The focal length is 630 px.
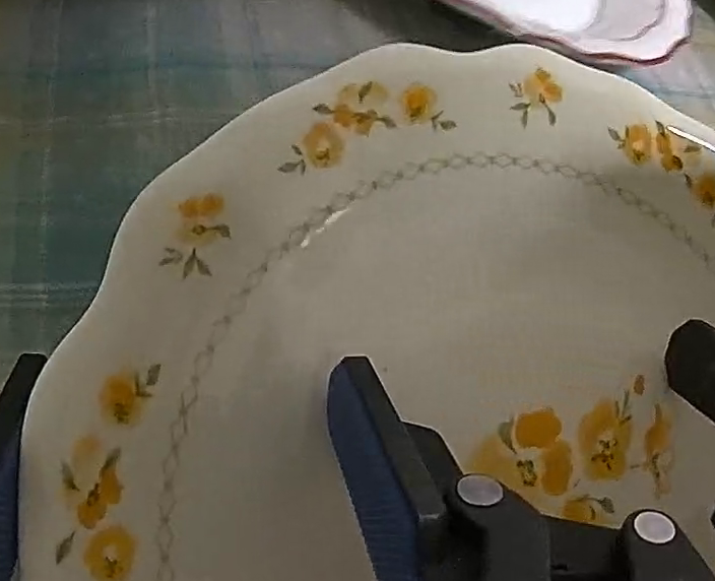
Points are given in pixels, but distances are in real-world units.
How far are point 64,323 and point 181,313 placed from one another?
0.042 metres

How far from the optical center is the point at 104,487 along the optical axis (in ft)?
0.301

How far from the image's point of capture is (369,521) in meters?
0.094

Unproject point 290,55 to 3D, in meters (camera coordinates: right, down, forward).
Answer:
(-0.019, -0.072, 0.182)

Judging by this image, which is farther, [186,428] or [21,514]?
[186,428]

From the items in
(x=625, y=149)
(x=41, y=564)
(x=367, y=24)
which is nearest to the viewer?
(x=41, y=564)

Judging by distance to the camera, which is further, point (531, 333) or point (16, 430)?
point (531, 333)

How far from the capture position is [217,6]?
18.2cm

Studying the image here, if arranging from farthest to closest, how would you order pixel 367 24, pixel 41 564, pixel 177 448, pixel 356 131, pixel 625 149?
pixel 367 24
pixel 625 149
pixel 356 131
pixel 177 448
pixel 41 564

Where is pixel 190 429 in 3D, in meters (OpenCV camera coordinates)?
(-0.029, 0.026, 0.109)

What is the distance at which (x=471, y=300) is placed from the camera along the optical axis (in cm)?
14.6

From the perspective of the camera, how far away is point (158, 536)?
100 mm

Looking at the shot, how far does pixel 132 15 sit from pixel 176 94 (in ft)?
0.118

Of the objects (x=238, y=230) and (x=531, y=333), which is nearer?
(x=238, y=230)

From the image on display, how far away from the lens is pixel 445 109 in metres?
0.144

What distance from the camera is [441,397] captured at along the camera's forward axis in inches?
5.40

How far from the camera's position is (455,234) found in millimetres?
147

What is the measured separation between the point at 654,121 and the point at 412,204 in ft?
0.255

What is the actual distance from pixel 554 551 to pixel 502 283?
7.8cm

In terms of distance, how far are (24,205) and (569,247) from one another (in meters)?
0.140

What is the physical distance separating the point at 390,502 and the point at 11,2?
18.2 cm

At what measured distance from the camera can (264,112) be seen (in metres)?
0.121

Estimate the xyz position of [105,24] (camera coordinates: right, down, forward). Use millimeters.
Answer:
(-75, -81, 167)
